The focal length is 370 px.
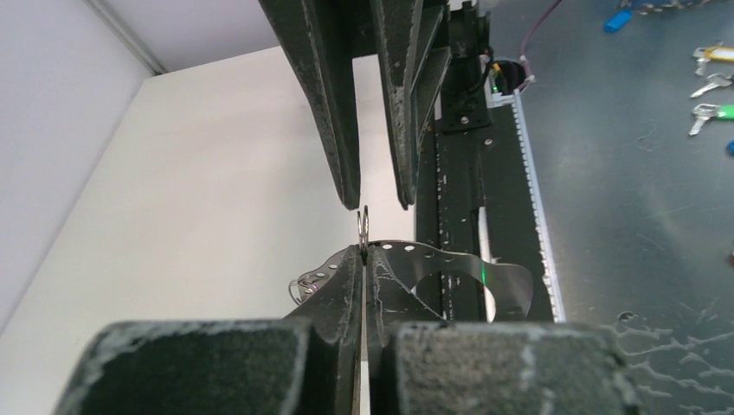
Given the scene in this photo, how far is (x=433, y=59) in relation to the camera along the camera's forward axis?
6.45 inches

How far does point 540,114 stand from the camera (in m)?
0.536

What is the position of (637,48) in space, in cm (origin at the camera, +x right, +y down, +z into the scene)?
(39.9, -23.8, 54.7)

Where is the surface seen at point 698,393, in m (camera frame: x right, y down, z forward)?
(0.293, 0.165, 0.329)

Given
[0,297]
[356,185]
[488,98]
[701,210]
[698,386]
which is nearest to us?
[356,185]

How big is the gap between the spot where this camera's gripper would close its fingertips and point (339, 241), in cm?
38.2

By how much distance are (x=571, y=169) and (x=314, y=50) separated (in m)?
0.452

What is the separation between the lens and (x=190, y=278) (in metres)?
0.569

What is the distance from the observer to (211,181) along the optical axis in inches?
26.50

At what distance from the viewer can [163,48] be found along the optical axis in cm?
94.5

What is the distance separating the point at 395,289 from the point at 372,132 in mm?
544

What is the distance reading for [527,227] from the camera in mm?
453

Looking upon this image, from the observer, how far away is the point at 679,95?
0.486 metres

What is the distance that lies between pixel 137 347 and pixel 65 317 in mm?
759

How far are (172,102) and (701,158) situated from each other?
96.1cm

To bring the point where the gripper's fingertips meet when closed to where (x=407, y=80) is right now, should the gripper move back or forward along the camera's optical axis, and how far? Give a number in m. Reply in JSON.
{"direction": "back", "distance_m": 0.026}

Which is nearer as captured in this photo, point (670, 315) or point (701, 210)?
point (670, 315)

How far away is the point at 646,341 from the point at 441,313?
7.89 inches

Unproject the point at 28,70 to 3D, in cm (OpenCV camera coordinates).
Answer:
(-64.7, -26.3, 70.1)

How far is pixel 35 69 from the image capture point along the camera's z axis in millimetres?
714

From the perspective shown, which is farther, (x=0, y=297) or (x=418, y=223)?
(x=0, y=297)

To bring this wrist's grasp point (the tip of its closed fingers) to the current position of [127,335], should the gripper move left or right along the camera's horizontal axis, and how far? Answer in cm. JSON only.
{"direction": "left", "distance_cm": 2.0}

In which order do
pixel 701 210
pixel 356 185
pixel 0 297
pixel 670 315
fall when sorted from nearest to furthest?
pixel 356 185, pixel 670 315, pixel 701 210, pixel 0 297

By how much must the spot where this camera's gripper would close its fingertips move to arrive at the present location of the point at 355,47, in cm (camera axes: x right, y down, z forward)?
(-0.5, -9.2, 2.1)

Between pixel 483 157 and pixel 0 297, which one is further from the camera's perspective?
pixel 0 297

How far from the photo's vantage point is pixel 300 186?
0.605 metres

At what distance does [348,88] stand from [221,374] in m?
0.139
